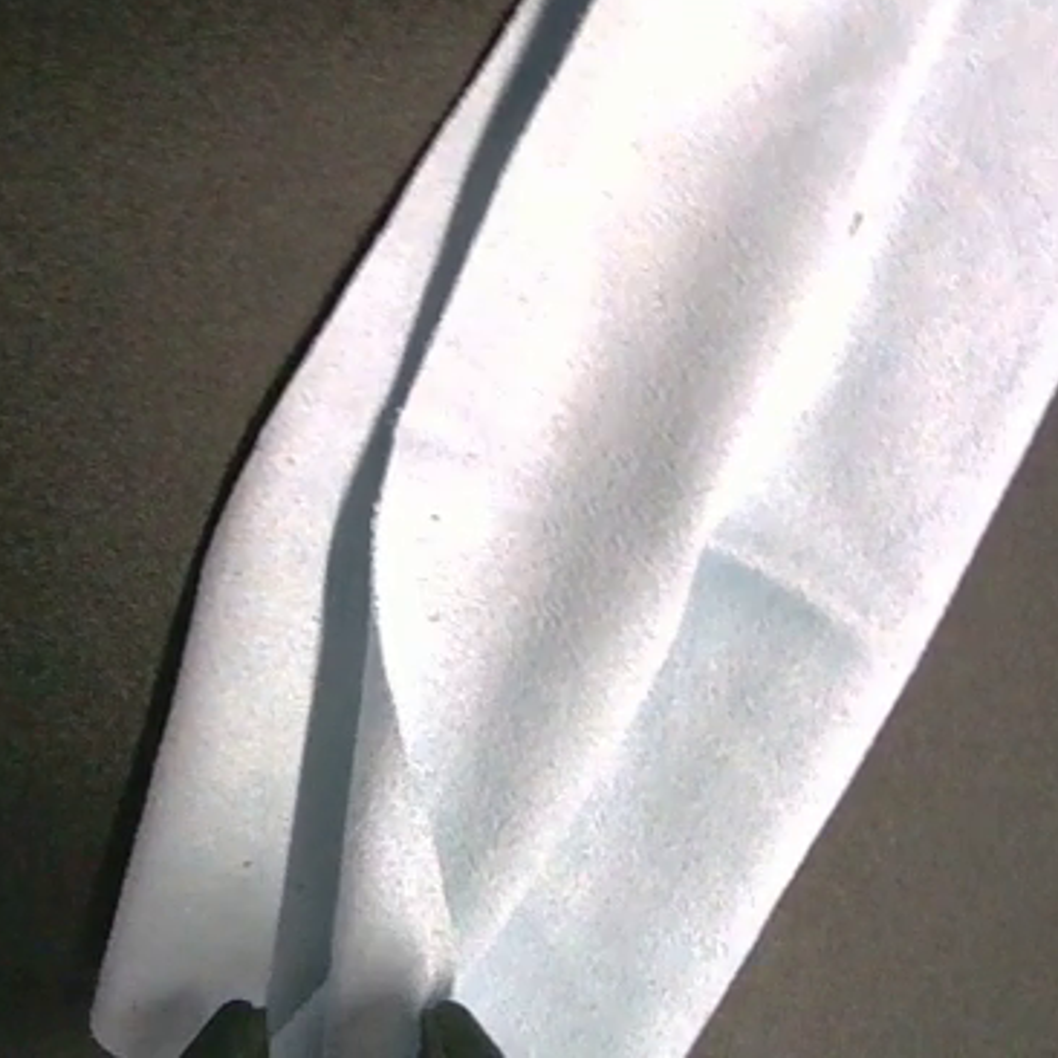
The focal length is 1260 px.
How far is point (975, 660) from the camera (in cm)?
13.0
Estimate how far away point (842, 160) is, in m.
0.12
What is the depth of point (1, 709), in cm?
11.3
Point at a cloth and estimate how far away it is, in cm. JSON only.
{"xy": [672, 510], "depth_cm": 11.8}
